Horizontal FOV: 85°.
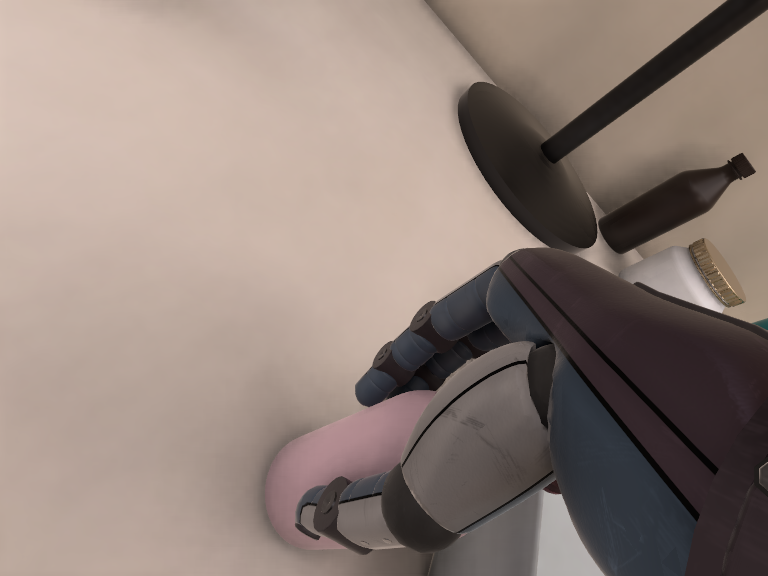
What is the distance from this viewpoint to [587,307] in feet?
0.243

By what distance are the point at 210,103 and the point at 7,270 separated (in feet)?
0.467

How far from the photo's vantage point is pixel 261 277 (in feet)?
0.697

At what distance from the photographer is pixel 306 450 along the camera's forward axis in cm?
15.2

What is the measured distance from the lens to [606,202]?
63.3 centimetres

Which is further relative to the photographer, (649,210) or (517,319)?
(649,210)

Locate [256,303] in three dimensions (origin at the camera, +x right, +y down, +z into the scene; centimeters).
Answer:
(-6.2, 0.8, 20.4)

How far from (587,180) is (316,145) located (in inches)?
19.27

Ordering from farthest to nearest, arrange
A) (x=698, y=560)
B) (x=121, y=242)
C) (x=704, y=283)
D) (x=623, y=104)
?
(x=704, y=283)
(x=623, y=104)
(x=121, y=242)
(x=698, y=560)

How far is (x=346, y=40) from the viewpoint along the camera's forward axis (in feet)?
1.244

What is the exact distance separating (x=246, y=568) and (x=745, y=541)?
16.4cm

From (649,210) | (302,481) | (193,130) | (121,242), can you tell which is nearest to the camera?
(302,481)

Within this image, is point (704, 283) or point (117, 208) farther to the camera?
point (704, 283)

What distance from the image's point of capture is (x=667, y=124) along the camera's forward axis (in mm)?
546

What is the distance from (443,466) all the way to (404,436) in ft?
0.125

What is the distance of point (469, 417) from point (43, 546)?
0.137 metres

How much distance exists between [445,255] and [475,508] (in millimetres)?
257

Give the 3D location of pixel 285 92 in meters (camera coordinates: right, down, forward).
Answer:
(-0.068, -0.136, 0.291)

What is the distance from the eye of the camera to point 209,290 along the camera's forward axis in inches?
7.56

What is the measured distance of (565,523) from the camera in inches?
10.52

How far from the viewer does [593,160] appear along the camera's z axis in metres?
0.605

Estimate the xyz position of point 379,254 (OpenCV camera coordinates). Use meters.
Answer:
(-0.003, -0.022, 0.276)
